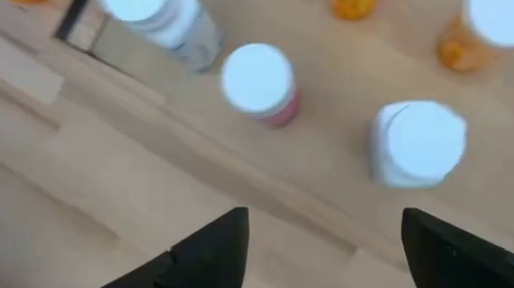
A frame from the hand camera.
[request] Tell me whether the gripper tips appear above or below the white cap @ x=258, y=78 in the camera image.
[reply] below
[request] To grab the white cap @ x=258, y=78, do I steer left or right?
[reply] left
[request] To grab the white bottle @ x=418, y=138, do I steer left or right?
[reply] right
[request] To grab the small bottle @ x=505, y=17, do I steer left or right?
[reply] right
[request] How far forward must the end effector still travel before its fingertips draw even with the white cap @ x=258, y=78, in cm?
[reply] 9.2
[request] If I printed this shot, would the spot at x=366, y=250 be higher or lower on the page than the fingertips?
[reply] lower
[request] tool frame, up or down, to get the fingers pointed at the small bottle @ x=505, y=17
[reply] up
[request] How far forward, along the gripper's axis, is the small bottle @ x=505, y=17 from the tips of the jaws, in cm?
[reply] 10.3
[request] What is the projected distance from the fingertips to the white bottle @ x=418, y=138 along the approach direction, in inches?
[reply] 2.9
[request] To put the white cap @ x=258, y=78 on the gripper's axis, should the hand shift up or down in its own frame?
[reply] up
